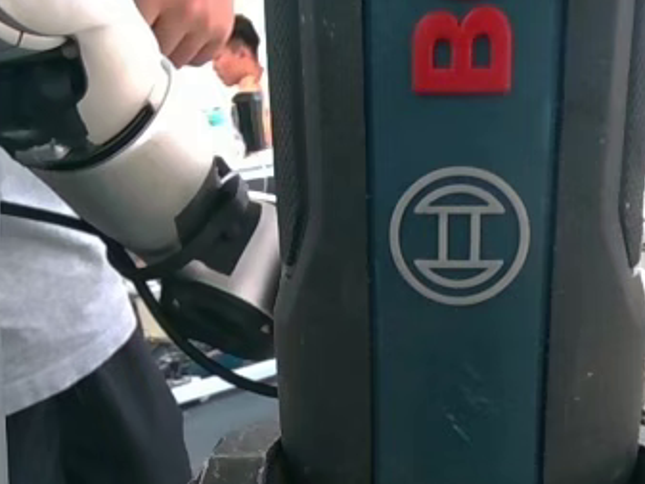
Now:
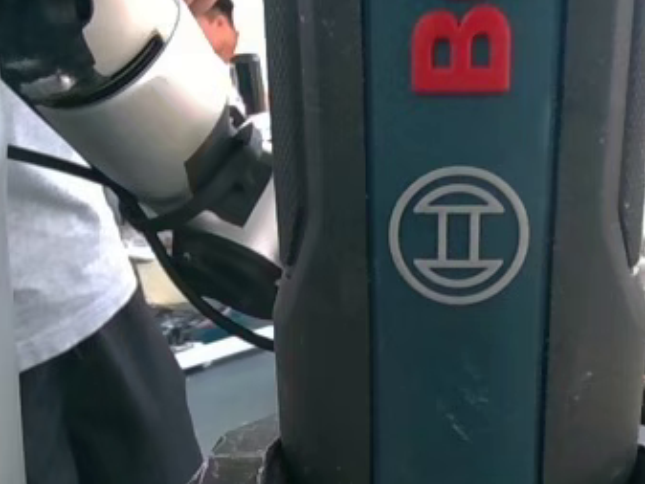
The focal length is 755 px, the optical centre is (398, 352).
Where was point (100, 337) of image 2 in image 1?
[99, 375]
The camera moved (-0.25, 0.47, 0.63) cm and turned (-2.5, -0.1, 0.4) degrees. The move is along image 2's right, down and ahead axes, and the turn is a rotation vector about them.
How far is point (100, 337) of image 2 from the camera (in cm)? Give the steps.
Same point in image 1: (99, 375)
Lens distortion: small
Corrected for the turn = (99, 375) rotated by (2.5, 0.1, -0.4) degrees = (101, 344)
Parallax in y = 344 - 337 = 7 px, too small to triangulate
Depth by eye ≈ 68.0 cm
